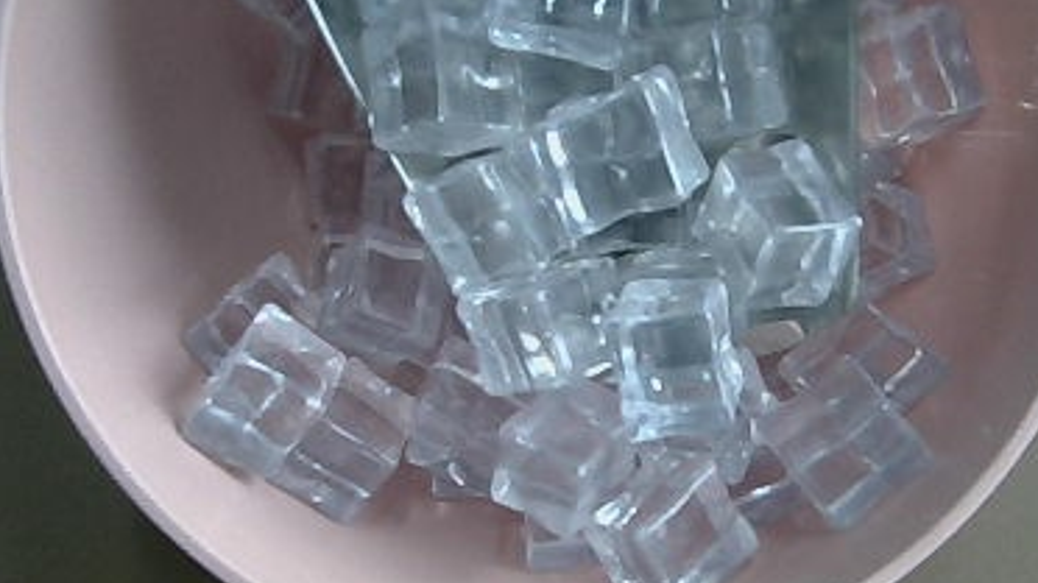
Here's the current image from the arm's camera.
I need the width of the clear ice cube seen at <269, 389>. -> Roughly 22 millimeters
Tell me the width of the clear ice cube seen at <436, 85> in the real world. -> Roughly 27 millimeters
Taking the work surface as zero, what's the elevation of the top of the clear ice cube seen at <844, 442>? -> Roughly 79 millimeters
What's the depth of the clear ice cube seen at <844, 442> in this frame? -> Roughly 251 millimeters
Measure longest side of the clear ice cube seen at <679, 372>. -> Roughly 30 millimeters
